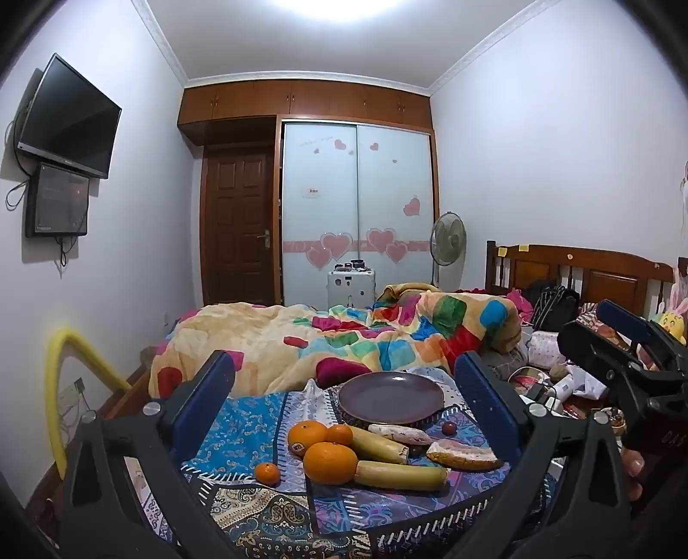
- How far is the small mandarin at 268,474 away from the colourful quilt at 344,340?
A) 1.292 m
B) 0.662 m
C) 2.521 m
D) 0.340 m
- B) 0.662 m
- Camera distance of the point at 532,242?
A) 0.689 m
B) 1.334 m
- B) 1.334 m
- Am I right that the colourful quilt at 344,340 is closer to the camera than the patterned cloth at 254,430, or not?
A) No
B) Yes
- A) No
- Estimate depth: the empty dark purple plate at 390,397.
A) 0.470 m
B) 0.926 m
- A) 0.470 m
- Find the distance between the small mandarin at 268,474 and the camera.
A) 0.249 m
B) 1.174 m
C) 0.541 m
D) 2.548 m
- A) 0.249 m
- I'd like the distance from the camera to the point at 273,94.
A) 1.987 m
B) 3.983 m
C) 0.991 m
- A) 1.987 m
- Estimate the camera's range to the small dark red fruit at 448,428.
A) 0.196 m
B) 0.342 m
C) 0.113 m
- B) 0.342 m
